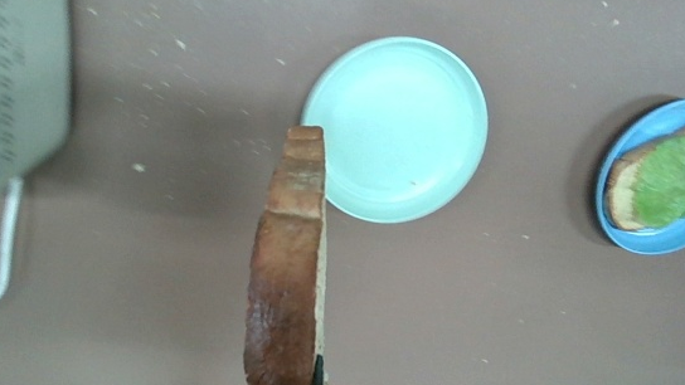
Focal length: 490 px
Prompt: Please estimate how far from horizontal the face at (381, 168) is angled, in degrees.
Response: About 2 deg.

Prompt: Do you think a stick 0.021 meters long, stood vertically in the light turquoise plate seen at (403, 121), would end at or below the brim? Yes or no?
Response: No.

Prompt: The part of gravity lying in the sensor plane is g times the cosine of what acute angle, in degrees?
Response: About 66 deg.

